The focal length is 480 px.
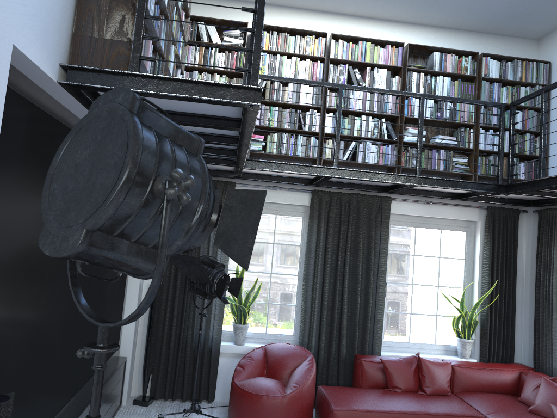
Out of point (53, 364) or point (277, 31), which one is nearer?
point (53, 364)

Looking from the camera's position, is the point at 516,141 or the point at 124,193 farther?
the point at 516,141

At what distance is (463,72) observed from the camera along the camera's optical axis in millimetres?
5587

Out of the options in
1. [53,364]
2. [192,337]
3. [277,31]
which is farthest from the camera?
[277,31]

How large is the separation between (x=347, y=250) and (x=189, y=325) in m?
1.90

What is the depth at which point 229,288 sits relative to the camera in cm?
467

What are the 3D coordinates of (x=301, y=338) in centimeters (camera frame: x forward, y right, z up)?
(531, 25, -164)

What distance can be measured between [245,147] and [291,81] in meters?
1.47

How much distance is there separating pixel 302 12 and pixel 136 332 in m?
4.09

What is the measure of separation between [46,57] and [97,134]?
1.30 meters

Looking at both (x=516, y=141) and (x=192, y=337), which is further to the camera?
(x=516, y=141)

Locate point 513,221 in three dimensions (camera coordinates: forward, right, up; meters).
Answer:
(5.66, 2.76, -0.37)

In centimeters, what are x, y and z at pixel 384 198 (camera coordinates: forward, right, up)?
(552, 121, -10)

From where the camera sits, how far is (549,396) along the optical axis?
4.43 m

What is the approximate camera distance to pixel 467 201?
574 cm

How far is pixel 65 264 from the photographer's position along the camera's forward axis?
2.96 m

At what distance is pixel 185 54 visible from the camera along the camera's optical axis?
464 centimetres

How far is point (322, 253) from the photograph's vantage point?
5392mm

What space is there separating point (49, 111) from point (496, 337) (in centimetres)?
518

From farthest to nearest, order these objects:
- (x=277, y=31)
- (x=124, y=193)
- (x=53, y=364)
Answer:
(x=277, y=31) > (x=53, y=364) > (x=124, y=193)

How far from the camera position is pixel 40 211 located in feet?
8.14

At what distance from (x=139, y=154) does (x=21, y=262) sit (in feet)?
5.68

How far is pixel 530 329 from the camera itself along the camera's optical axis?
5.66m
